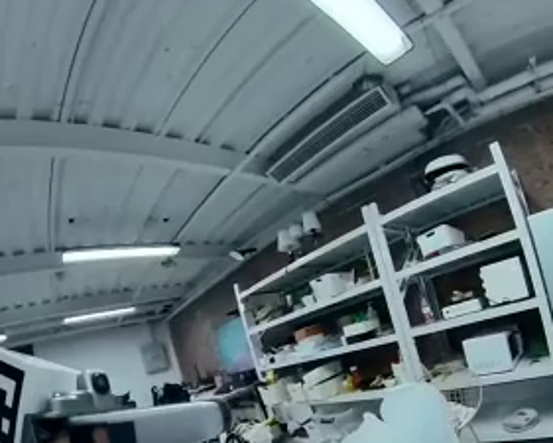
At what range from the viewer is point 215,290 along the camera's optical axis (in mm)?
5485

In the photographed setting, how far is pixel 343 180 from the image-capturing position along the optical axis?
3.069 m

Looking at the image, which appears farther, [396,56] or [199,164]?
[199,164]

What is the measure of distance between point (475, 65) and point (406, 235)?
4.821 feet

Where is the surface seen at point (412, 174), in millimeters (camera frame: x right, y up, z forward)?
(1201, 496, 2667)

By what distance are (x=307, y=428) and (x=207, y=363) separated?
12.228 feet

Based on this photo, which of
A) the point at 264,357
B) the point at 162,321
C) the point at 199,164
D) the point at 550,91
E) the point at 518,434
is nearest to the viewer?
the point at 518,434

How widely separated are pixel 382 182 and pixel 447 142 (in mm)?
737

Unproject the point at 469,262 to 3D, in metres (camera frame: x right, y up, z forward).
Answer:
(1.481, -0.253, 2.014)

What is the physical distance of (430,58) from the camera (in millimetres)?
2039

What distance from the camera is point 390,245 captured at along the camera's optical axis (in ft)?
8.754

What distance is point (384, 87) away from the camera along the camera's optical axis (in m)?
2.165

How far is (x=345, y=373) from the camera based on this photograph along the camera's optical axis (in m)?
2.607

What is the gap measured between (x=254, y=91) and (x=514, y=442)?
3149mm

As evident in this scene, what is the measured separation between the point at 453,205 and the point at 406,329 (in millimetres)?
1014

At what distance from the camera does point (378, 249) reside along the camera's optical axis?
210.1 centimetres

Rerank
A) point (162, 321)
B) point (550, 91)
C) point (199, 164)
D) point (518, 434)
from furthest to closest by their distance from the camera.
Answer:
point (162, 321) → point (199, 164) → point (550, 91) → point (518, 434)

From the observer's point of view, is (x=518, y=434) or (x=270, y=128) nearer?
(x=518, y=434)

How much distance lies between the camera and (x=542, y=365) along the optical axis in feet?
3.618

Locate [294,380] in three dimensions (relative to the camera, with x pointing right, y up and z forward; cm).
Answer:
(8.8, -165.3, 295.1)

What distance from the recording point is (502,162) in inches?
57.56

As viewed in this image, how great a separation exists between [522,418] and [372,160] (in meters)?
2.495

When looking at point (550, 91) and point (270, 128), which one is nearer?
point (550, 91)
